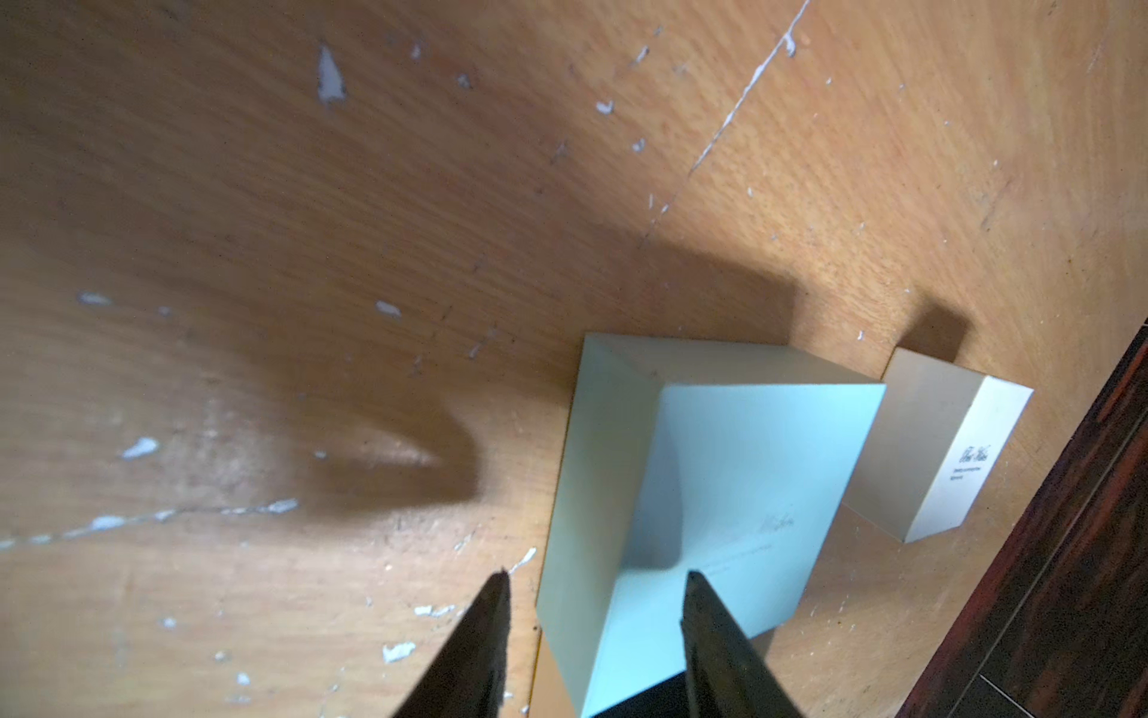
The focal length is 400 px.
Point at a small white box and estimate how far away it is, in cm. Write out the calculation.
Pixel: (950, 412)
Edges: (906, 542), (963, 368)
Span in pixels = √((963 − 906)² + (542 − 368)²) = 183 px
True span ≈ 8.0 cm
Distance from the camera = focal length × true span ÷ span in pixels = 400 × 8.0 ÷ 183 = 17.5 cm
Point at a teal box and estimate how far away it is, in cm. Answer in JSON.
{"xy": [715, 435], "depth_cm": 9.7}
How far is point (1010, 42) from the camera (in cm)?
16.0
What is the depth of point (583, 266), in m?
0.104
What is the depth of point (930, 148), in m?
0.158
